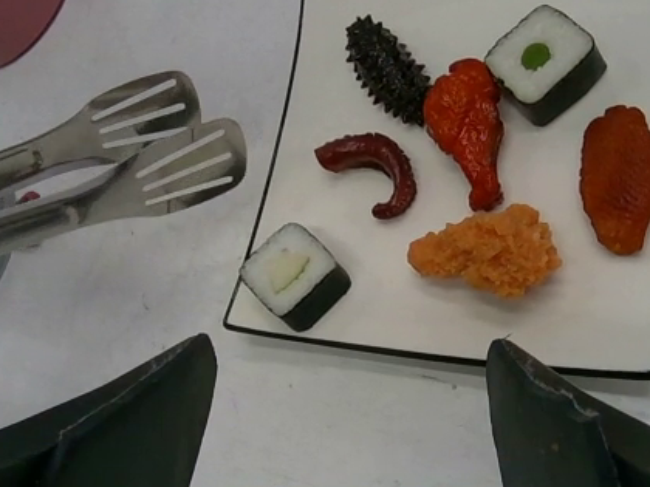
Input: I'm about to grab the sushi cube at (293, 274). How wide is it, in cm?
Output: ~5 cm
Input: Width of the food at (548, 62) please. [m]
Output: ~0.04 m
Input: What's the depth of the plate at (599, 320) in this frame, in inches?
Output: ~10 in
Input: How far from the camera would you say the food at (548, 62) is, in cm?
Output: ~28 cm
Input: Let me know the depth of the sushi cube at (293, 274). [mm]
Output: ~296 mm
